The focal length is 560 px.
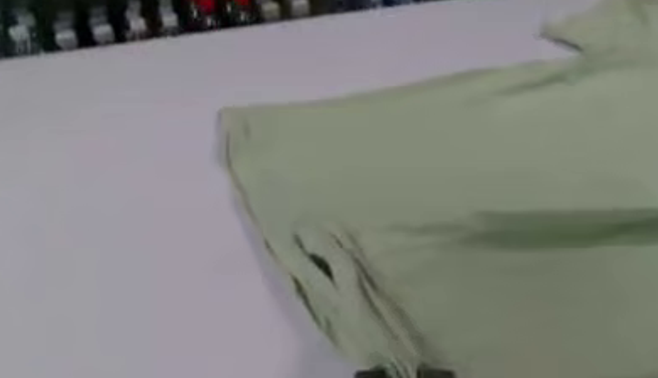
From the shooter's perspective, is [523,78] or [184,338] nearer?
[184,338]

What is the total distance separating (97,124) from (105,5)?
102.9cm

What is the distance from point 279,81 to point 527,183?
242mm

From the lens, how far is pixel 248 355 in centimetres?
27.2

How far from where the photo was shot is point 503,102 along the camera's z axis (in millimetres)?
458

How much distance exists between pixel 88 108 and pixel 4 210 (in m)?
0.13

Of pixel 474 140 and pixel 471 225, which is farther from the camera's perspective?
pixel 474 140

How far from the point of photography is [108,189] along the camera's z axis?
39.0 cm

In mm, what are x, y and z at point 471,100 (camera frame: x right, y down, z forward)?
(119, -73, 462)

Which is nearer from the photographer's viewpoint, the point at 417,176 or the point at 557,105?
the point at 417,176

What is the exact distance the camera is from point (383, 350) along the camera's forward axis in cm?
25.7

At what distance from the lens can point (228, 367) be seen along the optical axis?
10.53 inches

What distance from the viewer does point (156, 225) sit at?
1.173 feet

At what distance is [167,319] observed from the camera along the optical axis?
294 mm

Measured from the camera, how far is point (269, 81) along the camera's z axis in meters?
0.51

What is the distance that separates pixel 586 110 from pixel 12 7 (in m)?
1.29

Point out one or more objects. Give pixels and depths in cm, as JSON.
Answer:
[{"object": "shirt", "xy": [589, 179], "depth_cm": 36.9}]

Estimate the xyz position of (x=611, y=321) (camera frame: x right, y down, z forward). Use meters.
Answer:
(0.147, 0.068, 0.273)
